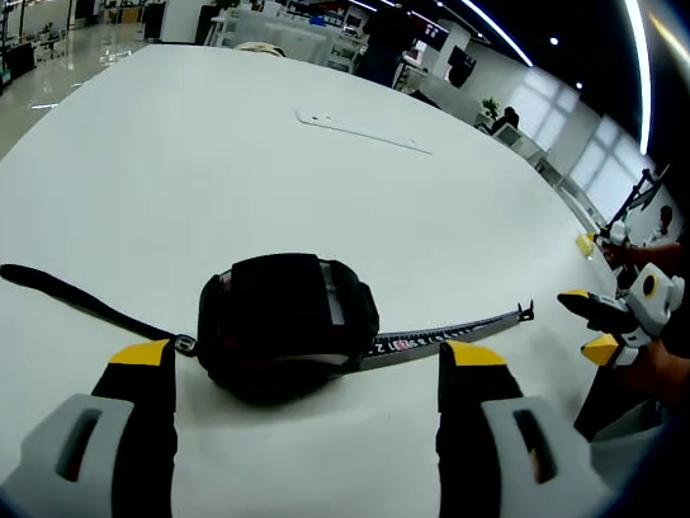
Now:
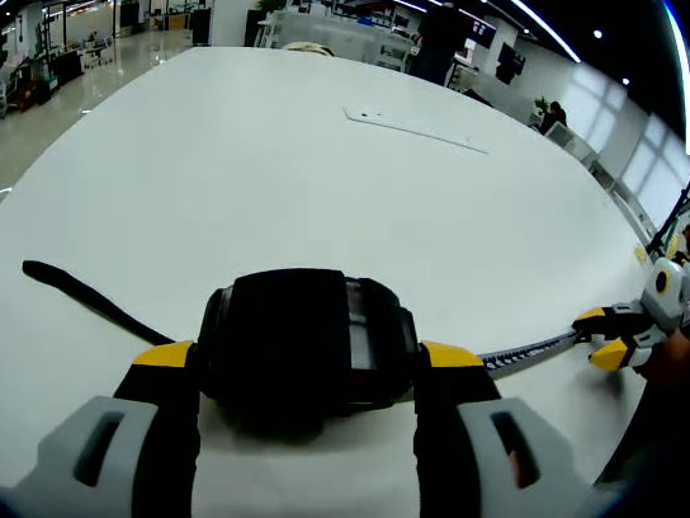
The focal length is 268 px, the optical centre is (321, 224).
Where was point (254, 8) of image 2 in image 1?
[208, 4]
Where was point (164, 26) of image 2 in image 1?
[117, 18]
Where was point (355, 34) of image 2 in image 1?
[307, 34]
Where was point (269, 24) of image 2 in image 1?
[222, 21]
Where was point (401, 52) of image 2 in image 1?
[350, 52]
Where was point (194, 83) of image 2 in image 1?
[154, 83]
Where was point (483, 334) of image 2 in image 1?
[431, 312]
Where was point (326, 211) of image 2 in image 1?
[286, 209]
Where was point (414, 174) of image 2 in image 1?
[362, 174]
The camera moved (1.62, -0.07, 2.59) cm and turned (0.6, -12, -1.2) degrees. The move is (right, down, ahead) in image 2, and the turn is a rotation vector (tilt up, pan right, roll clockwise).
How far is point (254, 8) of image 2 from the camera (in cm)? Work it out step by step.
In image 1: (208, 4)
Lens distortion: too large to triangulate
Estimated depth ≈ 345.6 cm
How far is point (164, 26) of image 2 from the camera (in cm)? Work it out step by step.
In image 1: (117, 18)
Lens distortion: too large to triangulate
Estimated depth ≈ 364.9 cm
